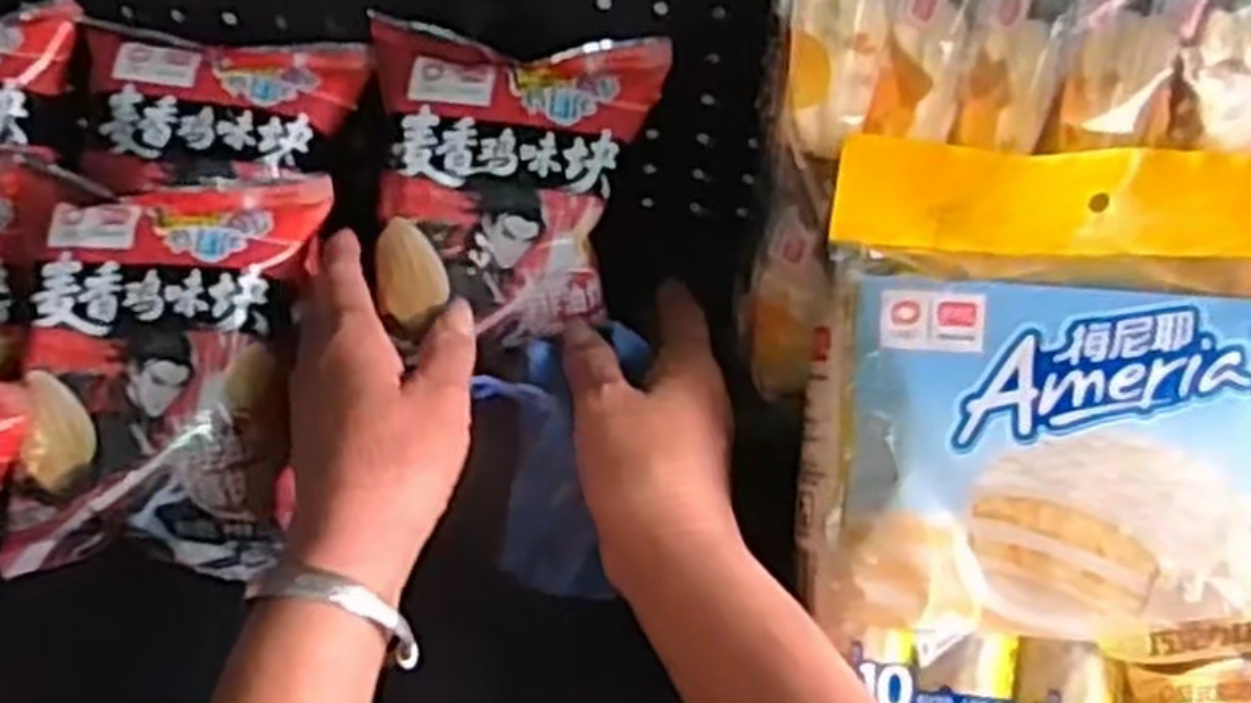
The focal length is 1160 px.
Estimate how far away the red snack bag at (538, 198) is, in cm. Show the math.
Endpoints: (405, 22), (405, 345)
Real size ≈ 15.0 cm
Apparent size = 345 − 22 = 323 px
Distance = focal length × real size / apparent size = 1160 × 15.0 / 323 = 53.9 cm
